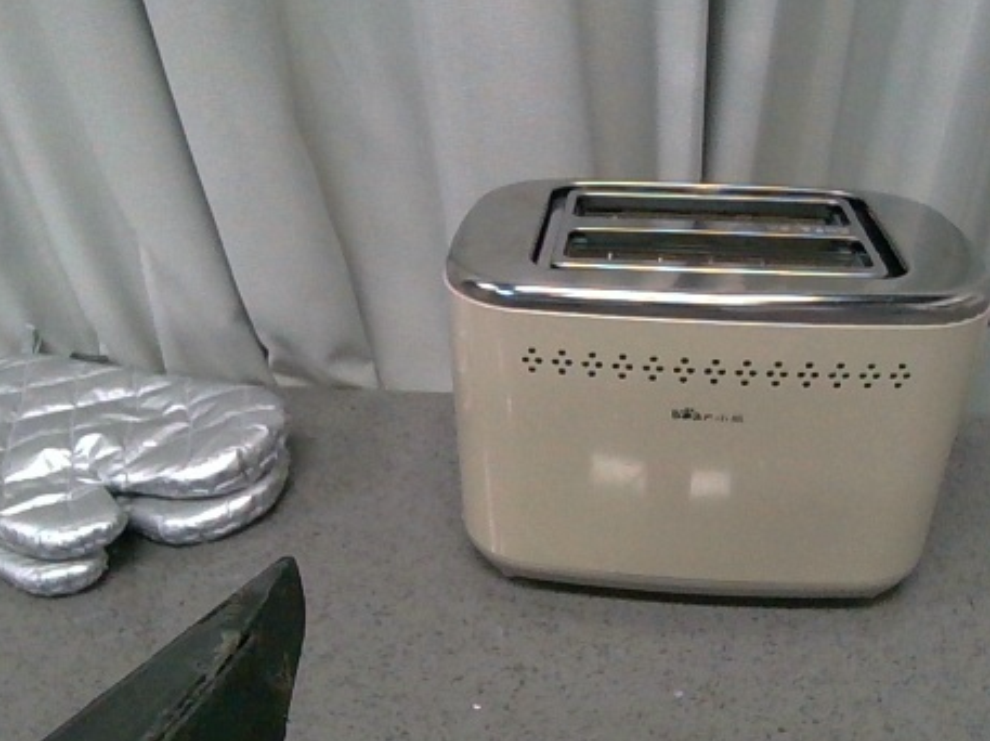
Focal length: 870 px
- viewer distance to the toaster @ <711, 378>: 0.381 m
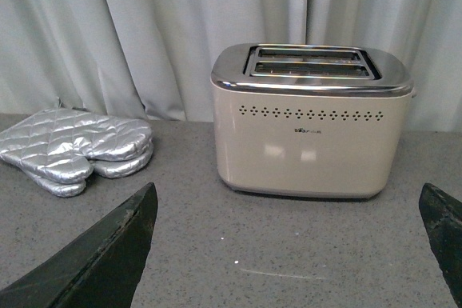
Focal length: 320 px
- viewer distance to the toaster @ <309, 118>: 0.381 m
